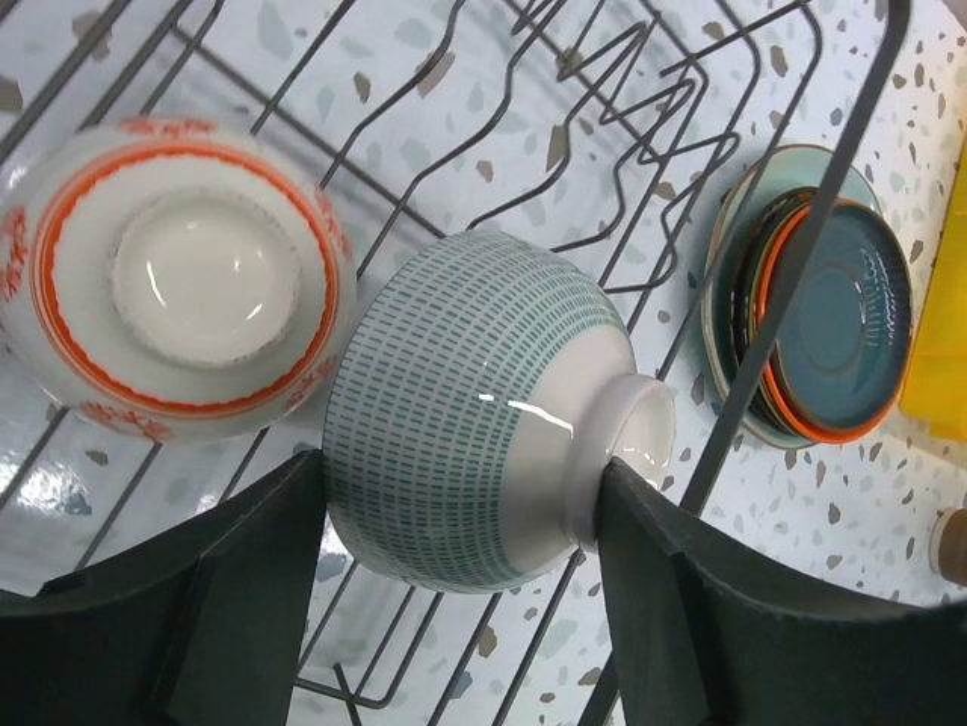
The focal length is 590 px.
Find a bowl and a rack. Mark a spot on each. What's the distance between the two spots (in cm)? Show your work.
Bowl: at (179, 288), depth ≈ 15.3 cm
Rack: at (650, 124), depth ≈ 33.7 cm
Offset across the image ≈ 21.0 cm
Depth offset = 33.7 - 15.3 = 18.4 cm
Distance = √(offset across the image² + depth offset²) = √(21.0² + 18.4²) = 27.9 cm
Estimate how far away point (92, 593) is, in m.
0.064
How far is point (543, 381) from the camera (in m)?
0.136
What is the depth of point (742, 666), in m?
0.060
